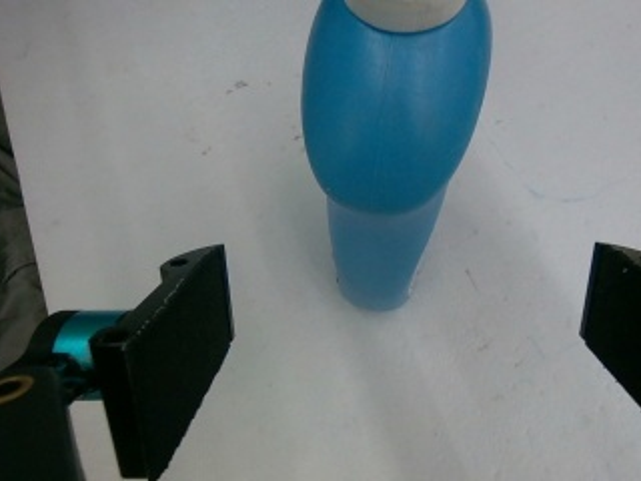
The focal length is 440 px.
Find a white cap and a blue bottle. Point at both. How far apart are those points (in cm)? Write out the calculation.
White cap: at (387, 21), depth ~ 9.9 cm
Blue bottle: at (397, 61), depth ~ 10.3 cm
Offset in the image plane ~ 0.8 cm
Depth offset = 10.3 - 9.9 = 0.4 cm
Distance = sqrt(offset in the image plane**2 + depth offset**2) = sqrt(0.8**2 + 0.4**2) = 0.9 cm
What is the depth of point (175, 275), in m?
0.08
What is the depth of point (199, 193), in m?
0.29
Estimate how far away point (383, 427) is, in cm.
23.2
